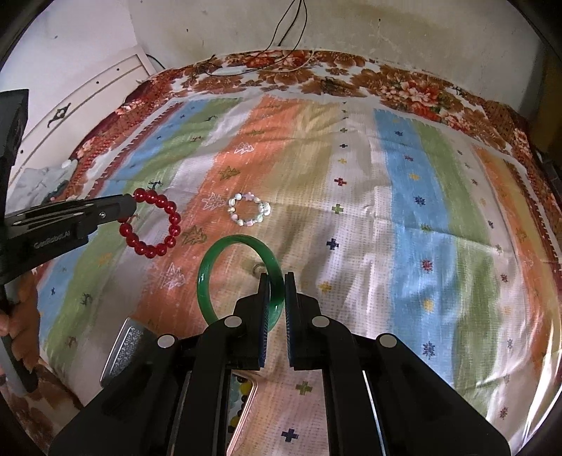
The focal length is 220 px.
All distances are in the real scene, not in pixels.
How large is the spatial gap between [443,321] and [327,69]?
0.84 m

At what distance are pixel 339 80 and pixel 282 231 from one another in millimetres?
630

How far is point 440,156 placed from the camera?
1.247ft

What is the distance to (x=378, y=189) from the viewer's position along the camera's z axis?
1.033 feet

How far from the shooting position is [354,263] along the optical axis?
25.8 centimetres

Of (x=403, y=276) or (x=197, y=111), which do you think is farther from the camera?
(x=197, y=111)

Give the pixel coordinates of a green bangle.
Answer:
(210, 277)

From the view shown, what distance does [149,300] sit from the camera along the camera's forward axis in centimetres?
23.7

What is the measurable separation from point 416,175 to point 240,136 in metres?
0.37

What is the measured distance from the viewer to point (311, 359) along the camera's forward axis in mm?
66

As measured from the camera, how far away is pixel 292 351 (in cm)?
6.8

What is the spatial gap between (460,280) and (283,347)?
0.866 ft

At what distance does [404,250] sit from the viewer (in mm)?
259

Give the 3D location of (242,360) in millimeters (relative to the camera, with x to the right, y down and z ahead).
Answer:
(-13, 46, 65)

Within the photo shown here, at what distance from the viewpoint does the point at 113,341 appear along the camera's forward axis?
19.6cm

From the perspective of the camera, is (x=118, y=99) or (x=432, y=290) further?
(x=118, y=99)

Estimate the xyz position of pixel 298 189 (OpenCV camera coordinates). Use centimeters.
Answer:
(2.7, -6.2, 32.8)
